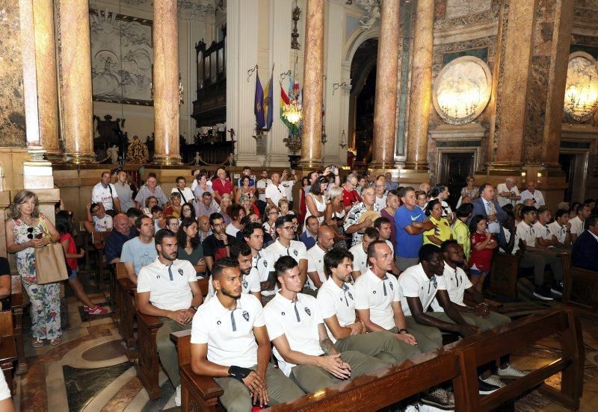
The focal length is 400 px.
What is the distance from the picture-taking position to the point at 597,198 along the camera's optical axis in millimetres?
12320

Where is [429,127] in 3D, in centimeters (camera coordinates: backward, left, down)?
(-1388, -458, -277)

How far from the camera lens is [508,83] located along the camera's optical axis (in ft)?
36.7

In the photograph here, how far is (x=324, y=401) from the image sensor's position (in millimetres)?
2238

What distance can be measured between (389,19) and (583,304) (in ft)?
30.7

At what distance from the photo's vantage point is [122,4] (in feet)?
66.1

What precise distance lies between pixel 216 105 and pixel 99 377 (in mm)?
16296

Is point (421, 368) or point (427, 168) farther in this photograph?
point (427, 168)

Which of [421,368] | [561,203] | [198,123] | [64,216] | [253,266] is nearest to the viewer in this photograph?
[421,368]

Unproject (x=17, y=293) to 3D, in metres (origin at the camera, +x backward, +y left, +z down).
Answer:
(-4.26, 3.03, 0.95)

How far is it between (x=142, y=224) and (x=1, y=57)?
9.89 feet

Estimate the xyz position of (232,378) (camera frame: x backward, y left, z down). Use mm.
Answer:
(-2926, 495, 1275)

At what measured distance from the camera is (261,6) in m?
15.1

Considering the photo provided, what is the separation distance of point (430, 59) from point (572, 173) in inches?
235

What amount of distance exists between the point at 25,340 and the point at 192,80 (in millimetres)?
19098

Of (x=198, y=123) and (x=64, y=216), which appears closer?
(x=64, y=216)

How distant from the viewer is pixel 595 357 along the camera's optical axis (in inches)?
191

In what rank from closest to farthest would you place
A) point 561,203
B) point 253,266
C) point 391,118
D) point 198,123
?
1. point 253,266
2. point 561,203
3. point 391,118
4. point 198,123

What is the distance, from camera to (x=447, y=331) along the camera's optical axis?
4.14 m

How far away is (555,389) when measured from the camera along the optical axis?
400 centimetres

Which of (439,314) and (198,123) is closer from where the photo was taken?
(439,314)

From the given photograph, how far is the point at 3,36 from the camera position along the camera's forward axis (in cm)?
529

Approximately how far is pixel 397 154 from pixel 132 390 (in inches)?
468
